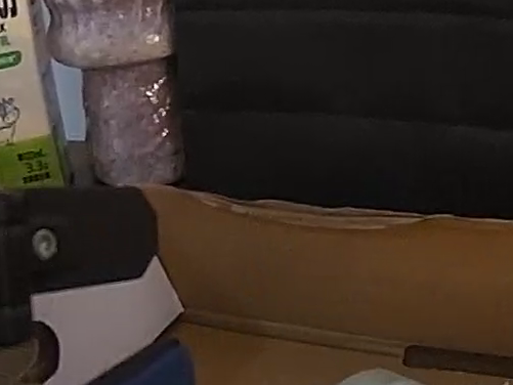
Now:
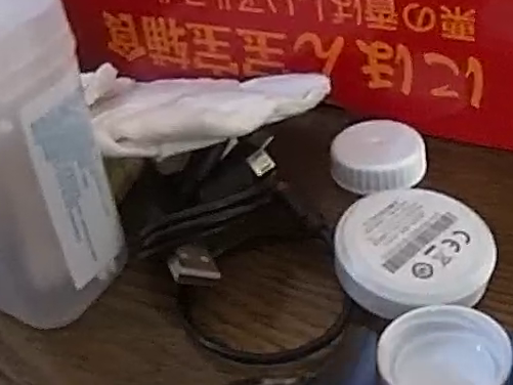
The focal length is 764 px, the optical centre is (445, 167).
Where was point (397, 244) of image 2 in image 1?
out of view
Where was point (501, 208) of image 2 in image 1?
out of view
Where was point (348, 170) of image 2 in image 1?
out of view
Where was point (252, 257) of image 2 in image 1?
out of view
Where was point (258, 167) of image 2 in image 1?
out of view
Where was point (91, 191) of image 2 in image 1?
out of view
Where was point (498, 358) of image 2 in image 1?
out of view
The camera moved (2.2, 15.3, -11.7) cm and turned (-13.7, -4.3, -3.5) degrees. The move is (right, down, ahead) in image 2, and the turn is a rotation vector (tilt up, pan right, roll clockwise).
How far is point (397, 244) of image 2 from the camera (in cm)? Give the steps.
Same point in image 1: out of view, so can't triangulate
Depth ≈ 19.4 cm
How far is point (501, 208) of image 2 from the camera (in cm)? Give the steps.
Same point in image 1: out of view, so can't triangulate
Depth ≈ 23.1 cm
